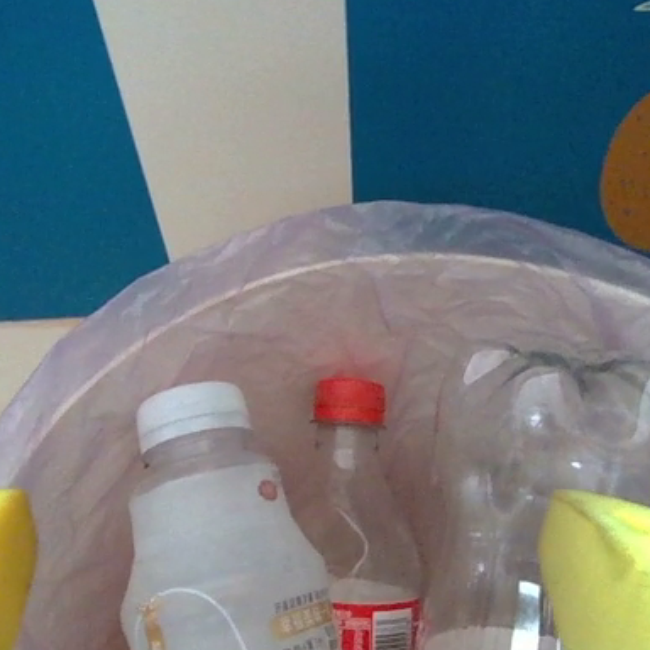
1. If the aim is to nudge the white cap at pixel (202, 405) so it ends up further from the red-labelled bottle at pixel (356, 527), should the gripper contact the white cap at pixel (202, 405) on its left or right side from the camera's perspective?
(a) right (b) left
a
2. Rotate this image 180 degrees: would the red-labelled bottle at pixel (356, 527) then appear higher than the white cap at pixel (202, 405)?
(a) no (b) yes
b
3. If a tape measure were stretched from the white-capped bottle at pixel (227, 608) to the red-labelled bottle at pixel (356, 527), which way would it unroll in the image, left or right?
(a) right (b) left
a
4. For a grab at the centre of this view, which way should the robot correct to get the white-capped bottle at pixel (227, 608), left or right?
(a) left (b) right
a
